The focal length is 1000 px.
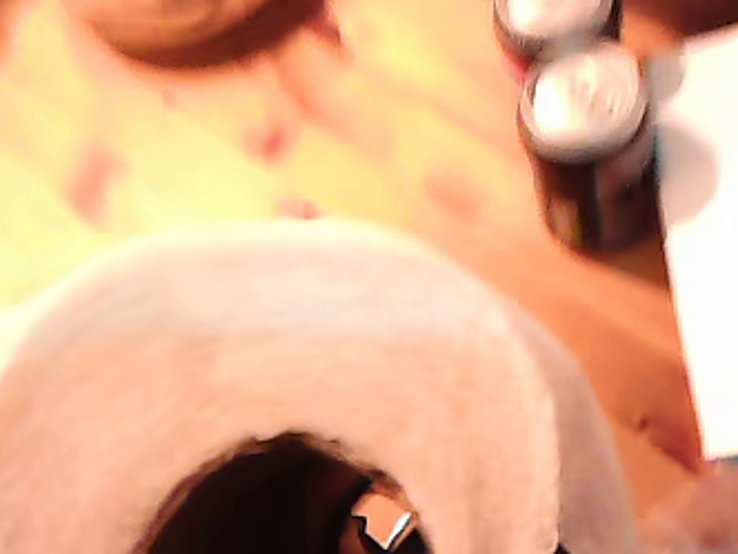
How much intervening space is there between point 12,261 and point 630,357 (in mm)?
395

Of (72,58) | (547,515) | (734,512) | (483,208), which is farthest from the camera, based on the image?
(72,58)

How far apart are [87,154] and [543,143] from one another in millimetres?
343

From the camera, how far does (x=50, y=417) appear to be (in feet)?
0.376

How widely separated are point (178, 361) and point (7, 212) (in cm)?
61.4

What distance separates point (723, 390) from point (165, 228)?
1.189 feet

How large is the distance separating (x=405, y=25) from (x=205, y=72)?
13.8 cm

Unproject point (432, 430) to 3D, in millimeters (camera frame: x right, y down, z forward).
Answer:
(7, 17, 109)

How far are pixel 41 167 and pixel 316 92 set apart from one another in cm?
19.1

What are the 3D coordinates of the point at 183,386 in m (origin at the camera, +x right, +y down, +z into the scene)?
(-0.021, 0.012, 0.114)

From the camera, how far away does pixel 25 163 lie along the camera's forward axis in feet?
2.310

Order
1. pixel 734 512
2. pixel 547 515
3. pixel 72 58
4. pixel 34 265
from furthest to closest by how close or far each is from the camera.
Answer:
pixel 72 58, pixel 34 265, pixel 734 512, pixel 547 515

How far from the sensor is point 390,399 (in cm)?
11.0

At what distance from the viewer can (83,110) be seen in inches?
28.01

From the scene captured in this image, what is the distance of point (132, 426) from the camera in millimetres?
115

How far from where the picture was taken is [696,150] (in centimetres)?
50.2

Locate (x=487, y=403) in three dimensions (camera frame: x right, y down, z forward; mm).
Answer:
(13, 14, 108)

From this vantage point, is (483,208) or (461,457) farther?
(483,208)

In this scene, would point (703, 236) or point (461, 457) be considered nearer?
point (461, 457)

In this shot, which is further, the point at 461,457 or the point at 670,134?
the point at 670,134

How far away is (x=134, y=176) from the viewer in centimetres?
67.5

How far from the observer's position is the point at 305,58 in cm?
68.2

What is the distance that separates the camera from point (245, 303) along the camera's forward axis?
11.3 centimetres
